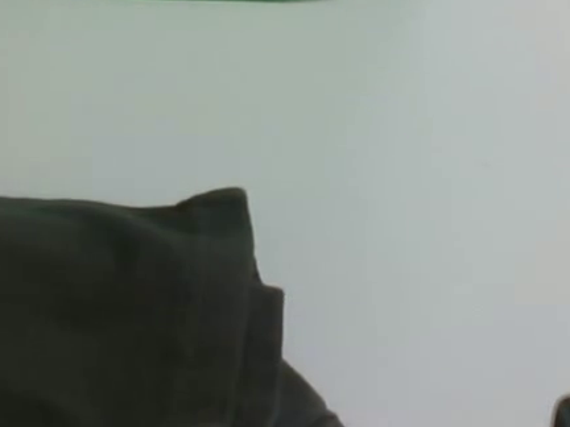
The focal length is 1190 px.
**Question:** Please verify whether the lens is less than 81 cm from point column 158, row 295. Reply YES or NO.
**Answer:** YES

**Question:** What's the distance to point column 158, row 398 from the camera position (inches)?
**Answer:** Point column 158, row 398 sits about 13.5 in away.

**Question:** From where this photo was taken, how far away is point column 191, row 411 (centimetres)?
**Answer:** Somewhere near 33.9 cm.

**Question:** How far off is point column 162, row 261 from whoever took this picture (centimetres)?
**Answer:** Its depth is about 39.5 cm.

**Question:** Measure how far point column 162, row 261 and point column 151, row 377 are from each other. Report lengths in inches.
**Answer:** ~2.1 in

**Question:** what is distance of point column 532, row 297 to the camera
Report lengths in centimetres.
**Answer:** Roughly 44.1 cm.

